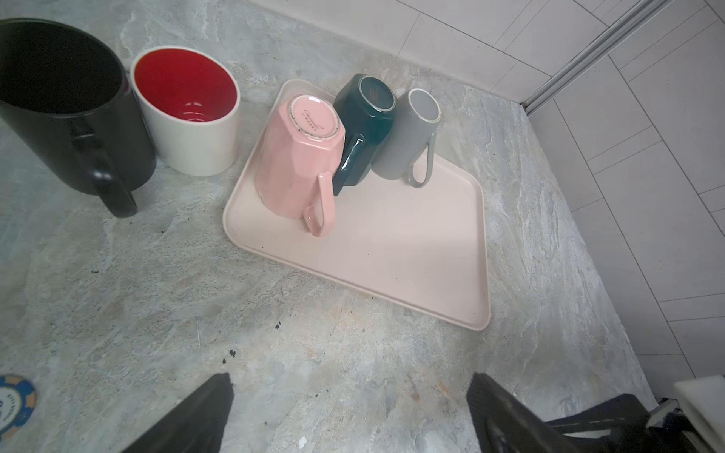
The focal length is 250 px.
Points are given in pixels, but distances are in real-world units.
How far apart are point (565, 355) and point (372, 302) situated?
1.228 ft

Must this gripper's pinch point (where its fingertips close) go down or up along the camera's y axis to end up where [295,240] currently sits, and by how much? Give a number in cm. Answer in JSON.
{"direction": "up", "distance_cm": 5.1}

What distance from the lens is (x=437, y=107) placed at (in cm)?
33.6

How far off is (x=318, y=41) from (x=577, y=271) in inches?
26.54

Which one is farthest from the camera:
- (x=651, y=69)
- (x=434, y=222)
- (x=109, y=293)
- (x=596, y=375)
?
(x=651, y=69)

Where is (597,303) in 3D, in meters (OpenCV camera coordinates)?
(0.520, 0.121, 0.529)

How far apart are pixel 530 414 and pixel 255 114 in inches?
15.24

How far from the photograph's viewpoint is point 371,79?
281 millimetres

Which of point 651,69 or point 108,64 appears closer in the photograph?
point 108,64

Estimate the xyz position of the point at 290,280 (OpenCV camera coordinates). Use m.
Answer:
(-0.067, 0.042, 0.286)

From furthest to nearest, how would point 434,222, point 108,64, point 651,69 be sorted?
point 651,69
point 434,222
point 108,64

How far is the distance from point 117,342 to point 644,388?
0.84 metres

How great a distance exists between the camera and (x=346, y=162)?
28.9 centimetres

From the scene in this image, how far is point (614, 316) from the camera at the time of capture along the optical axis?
535 millimetres

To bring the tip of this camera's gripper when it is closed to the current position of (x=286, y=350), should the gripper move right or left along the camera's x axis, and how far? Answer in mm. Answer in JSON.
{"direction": "left", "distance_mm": 65}

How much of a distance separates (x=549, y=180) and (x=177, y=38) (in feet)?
2.59

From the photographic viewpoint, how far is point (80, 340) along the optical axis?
0.20 m

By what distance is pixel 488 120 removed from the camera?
2.001 ft

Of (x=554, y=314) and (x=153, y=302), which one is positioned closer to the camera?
(x=153, y=302)

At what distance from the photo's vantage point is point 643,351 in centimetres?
55.7

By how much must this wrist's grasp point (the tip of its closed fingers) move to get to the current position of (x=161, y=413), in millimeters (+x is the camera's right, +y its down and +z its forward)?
(-154, 81, 113)

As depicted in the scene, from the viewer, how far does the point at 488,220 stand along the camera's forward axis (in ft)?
1.55

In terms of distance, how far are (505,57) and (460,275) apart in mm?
561

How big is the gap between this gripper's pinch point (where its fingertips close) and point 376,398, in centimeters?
22.0

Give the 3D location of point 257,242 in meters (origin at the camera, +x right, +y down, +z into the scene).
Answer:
(-0.103, 0.002, 0.283)

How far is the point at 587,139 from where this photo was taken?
0.65 metres

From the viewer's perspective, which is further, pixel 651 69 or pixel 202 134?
pixel 651 69
